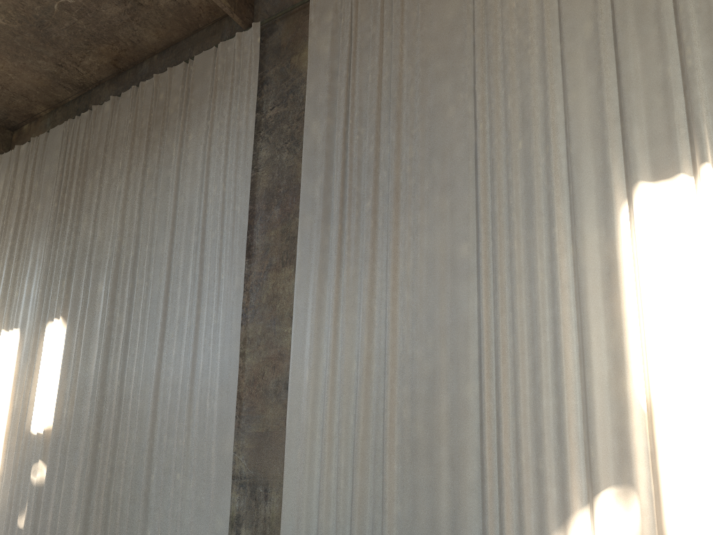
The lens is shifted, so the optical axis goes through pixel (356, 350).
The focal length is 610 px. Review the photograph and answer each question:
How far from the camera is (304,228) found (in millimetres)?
8169

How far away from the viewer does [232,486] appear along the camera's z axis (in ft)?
26.7

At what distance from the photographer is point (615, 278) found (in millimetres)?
5817

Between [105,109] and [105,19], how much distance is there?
163 centimetres

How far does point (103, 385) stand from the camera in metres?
9.83

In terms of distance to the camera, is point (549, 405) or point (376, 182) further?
point (376, 182)

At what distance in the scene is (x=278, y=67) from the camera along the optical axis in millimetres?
9408

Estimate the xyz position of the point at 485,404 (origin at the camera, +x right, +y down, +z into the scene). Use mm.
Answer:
(1313, 550, 6218)

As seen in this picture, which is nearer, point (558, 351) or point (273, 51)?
point (558, 351)

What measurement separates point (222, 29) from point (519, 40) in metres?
5.68

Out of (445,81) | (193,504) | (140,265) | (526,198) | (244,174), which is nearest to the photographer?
(526,198)

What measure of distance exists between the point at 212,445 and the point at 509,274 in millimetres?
4495

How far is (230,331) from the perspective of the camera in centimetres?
854

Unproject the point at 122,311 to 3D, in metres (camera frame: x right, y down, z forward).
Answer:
(-3.82, -0.63, 10.00)

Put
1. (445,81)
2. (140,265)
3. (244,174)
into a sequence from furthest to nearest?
(140,265) → (244,174) → (445,81)

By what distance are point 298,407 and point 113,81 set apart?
846 centimetres

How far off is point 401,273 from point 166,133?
558cm

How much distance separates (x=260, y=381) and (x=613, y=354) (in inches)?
177

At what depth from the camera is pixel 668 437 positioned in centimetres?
529

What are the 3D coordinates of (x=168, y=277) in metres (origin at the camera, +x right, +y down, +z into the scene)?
(-2.92, -1.13, 9.50)

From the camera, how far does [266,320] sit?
27.7 feet

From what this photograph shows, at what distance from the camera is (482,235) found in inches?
262

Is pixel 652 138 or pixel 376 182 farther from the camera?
pixel 376 182
